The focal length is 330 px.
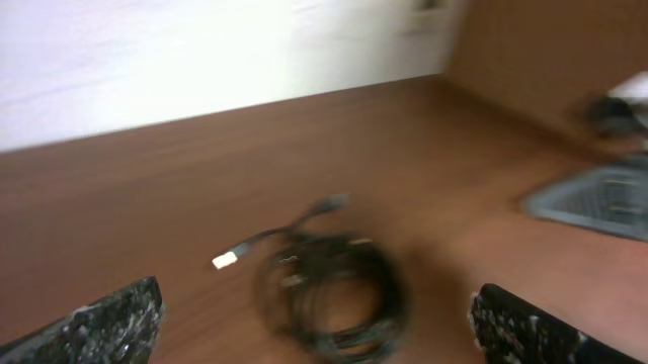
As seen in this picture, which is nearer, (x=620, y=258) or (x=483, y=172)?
(x=620, y=258)

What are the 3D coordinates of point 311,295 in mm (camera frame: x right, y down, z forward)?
(-16, 125, 365)

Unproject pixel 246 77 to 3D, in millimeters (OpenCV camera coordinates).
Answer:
(-160, -214, 666)

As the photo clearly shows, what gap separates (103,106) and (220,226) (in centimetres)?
31.5

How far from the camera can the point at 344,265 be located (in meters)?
0.402

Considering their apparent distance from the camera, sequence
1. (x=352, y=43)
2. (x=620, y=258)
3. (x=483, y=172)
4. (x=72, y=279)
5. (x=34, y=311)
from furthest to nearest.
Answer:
1. (x=352, y=43)
2. (x=483, y=172)
3. (x=620, y=258)
4. (x=72, y=279)
5. (x=34, y=311)

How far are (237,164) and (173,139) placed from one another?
0.437ft

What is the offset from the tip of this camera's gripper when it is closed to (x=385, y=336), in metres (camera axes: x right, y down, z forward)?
(0.063, 0.125, 0.243)

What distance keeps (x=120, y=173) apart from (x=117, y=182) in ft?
0.073

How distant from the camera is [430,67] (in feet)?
3.339

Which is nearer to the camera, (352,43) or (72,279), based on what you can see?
(72,279)

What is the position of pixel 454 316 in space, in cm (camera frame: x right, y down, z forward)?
(14.5, 15.2, 36.9)

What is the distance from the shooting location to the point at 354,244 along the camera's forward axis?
0.425 metres

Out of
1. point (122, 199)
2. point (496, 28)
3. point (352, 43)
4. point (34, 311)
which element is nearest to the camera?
point (34, 311)

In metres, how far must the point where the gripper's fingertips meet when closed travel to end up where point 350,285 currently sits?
0.304

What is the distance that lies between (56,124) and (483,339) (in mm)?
645

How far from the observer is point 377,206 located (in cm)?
50.2

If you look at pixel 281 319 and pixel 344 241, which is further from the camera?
pixel 344 241

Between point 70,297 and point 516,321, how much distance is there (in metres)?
0.400

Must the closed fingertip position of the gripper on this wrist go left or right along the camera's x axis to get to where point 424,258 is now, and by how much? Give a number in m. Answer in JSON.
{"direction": "right", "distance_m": 0.132}

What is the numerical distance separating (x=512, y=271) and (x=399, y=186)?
0.204 m

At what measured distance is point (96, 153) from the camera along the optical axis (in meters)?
0.512

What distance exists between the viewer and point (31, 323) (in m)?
0.304

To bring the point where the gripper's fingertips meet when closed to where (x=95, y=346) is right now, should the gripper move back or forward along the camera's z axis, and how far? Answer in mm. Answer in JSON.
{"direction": "back", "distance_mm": 29}

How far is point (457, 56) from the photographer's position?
1032 millimetres

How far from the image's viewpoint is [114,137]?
1.811 ft

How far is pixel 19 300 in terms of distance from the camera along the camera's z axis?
318 mm
